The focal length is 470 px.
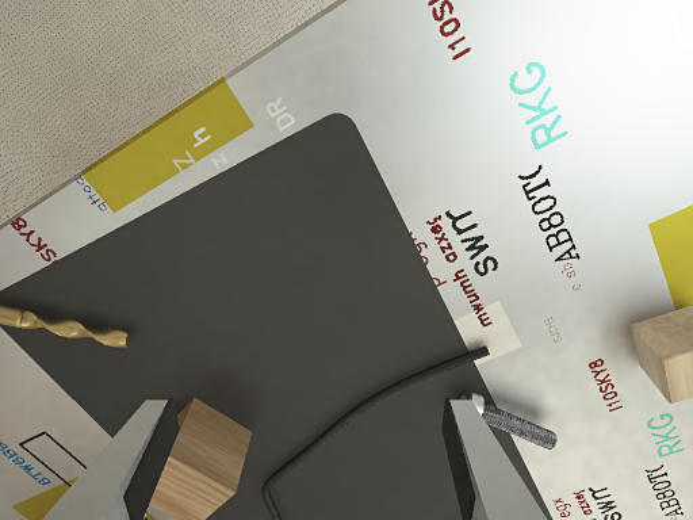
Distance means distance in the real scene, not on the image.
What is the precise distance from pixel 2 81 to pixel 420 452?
122.2 centimetres

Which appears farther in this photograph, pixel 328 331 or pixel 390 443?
pixel 390 443

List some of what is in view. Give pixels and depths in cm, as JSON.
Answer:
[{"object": "bolt", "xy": [512, 423], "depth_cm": 25.1}, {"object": "block", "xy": [202, 463], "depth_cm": 23.8}]

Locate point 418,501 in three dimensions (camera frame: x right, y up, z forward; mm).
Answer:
(45, -151, 298)

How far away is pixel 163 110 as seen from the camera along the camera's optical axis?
1065 mm

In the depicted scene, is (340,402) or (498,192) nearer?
(498,192)

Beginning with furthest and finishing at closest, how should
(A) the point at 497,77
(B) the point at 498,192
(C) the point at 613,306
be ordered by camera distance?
(C) the point at 613,306, (B) the point at 498,192, (A) the point at 497,77

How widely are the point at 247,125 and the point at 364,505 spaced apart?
0.794ft

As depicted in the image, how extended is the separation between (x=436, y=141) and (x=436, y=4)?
0.164ft

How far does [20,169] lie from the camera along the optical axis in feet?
3.736

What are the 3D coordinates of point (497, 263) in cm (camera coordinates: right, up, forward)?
(7.0, -0.2, 22.1)

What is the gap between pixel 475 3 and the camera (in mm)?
173

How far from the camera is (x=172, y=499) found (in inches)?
9.58

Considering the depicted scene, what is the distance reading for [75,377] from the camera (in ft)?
0.852

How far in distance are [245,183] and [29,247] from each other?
0.111 metres

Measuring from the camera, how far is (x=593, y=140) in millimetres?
194

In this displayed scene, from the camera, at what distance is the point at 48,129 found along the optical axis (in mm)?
1092

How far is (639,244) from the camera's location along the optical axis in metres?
0.214
